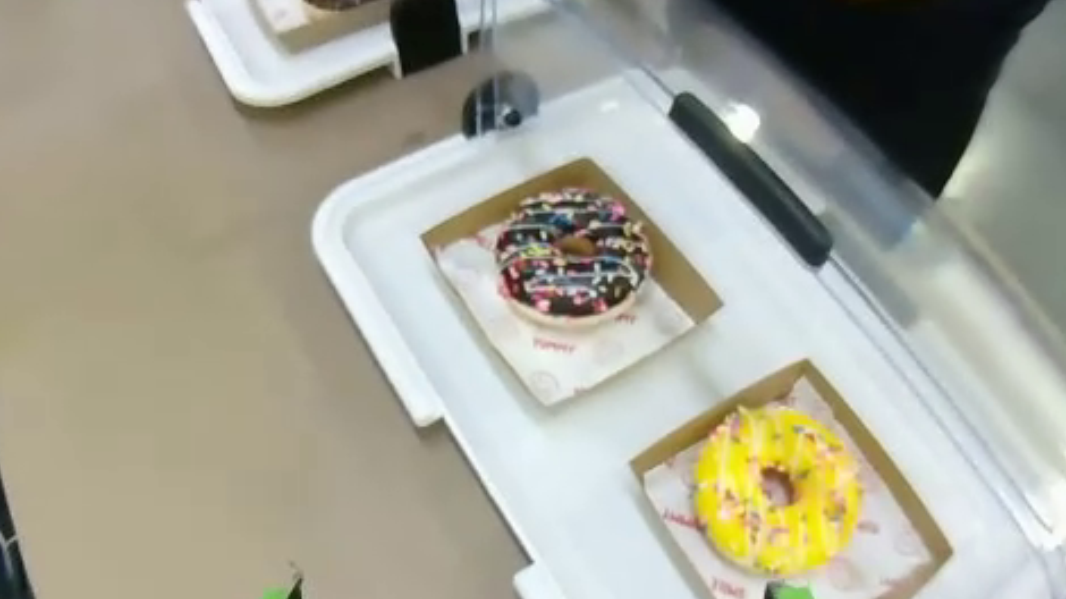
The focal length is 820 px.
For someone looking through this camera's viewfinder, is the yellow donut at (x=776, y=479) on their right or left?
right
Which way would you flick the yellow donut at (x=776, y=479), left or right from the camera's view, to widen its gap to the sprinkled chocolate donut at (x=574, y=259)?
right
